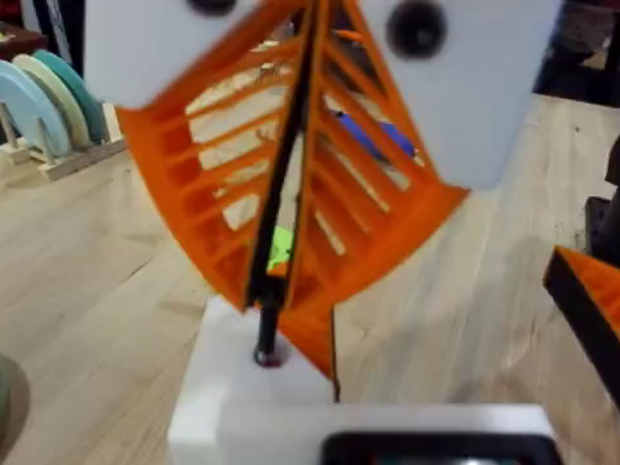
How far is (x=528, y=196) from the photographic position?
558mm

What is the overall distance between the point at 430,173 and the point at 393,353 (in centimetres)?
27.4

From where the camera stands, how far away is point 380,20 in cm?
9.1

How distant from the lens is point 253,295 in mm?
142

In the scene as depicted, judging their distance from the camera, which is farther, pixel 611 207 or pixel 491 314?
pixel 611 207

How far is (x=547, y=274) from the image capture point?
19.3cm

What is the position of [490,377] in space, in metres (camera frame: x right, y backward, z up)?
(0.133, -0.341, -0.107)

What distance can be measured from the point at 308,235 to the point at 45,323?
324 mm

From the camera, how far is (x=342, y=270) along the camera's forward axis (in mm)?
133

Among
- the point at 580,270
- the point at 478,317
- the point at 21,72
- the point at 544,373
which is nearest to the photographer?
the point at 580,270

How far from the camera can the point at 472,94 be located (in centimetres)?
9.4

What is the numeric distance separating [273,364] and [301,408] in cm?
1.4

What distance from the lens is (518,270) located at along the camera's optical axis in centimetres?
44.3

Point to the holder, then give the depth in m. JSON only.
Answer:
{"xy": [233, 375], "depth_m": 0.108}

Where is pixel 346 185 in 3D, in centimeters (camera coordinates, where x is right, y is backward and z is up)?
(0.8, -10.7, 1.1)

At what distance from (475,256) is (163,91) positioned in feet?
1.326

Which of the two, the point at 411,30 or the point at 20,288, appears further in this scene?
the point at 20,288

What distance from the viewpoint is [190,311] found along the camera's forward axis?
38.7cm
